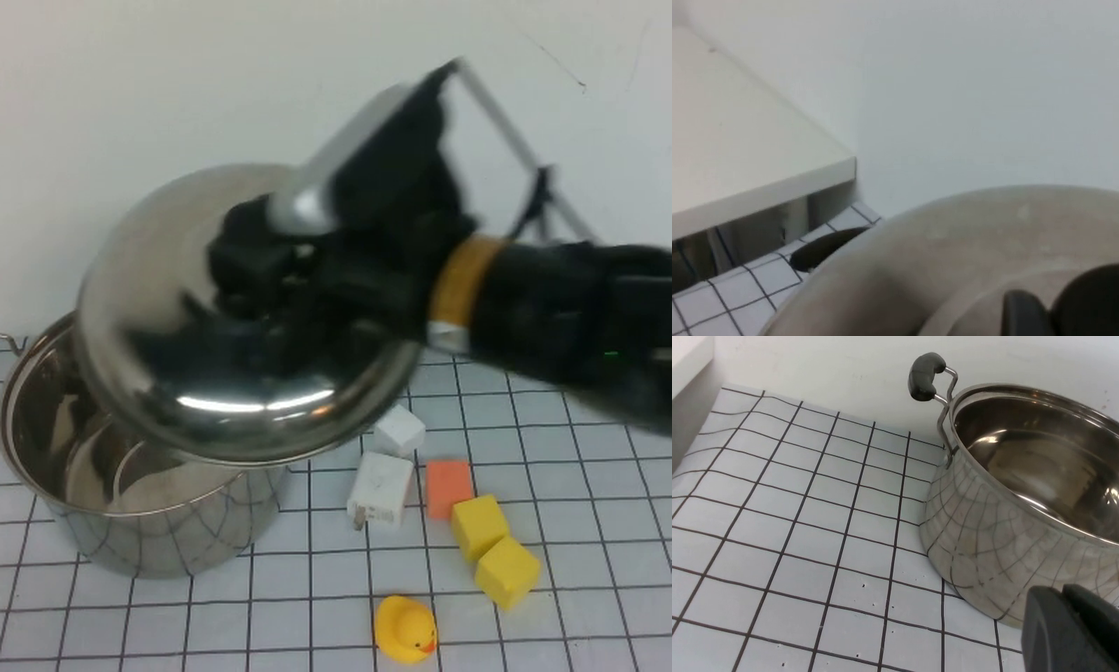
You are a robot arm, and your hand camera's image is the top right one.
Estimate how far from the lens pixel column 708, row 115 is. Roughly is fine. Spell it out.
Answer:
Seventy-five centimetres
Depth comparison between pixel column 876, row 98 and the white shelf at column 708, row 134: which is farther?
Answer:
The white shelf at column 708, row 134
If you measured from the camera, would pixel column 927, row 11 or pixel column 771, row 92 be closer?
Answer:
Pixel column 927, row 11
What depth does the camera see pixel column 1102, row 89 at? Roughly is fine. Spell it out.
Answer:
Thirty-nine centimetres
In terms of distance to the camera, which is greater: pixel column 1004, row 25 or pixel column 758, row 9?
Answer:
Pixel column 758, row 9
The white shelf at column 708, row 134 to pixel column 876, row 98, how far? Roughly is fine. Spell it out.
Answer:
Twenty-four centimetres
